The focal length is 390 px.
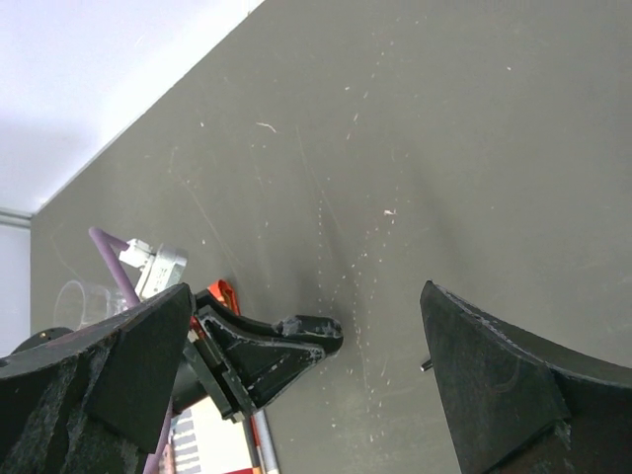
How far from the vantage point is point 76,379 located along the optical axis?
0.251 ft

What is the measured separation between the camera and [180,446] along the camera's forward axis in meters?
0.489

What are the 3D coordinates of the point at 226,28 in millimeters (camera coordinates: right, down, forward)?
(-143, -341, 616)

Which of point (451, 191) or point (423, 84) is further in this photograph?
point (423, 84)

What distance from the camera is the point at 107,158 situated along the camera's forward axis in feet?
2.404

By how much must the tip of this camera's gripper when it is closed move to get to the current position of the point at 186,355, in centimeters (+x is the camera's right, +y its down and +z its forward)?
(-9.7, 6.9, 15.0)

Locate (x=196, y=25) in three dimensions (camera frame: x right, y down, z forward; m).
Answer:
(-0.188, -0.338, 0.602)

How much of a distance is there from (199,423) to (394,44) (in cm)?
50.3

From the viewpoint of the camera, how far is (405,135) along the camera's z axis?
1.305ft

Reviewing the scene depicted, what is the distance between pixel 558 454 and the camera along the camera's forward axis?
0.069 metres

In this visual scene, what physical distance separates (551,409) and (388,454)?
326 mm

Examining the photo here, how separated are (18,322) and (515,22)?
986 millimetres

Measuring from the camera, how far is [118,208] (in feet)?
2.213

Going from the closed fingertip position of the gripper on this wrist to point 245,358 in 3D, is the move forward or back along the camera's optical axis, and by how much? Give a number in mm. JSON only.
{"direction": "forward", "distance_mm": 169}

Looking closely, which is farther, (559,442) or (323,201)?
(323,201)

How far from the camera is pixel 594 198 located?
0.299 m

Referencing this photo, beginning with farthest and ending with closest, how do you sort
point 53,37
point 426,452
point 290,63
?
point 53,37
point 290,63
point 426,452

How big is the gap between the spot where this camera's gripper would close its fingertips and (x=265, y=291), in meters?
0.320

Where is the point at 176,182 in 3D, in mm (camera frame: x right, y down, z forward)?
(-216, -90, 596)

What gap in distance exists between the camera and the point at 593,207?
0.978 ft

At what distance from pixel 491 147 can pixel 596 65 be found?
0.100m

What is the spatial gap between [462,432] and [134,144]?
0.718m

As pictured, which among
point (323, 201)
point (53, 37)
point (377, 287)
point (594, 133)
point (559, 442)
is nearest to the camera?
point (559, 442)

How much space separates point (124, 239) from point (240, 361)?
43.2 cm

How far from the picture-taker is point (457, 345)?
11.3cm

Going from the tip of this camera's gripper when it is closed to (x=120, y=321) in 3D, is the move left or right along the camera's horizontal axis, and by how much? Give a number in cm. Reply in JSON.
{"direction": "left", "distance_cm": 4.8}

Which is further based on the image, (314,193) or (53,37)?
(53,37)
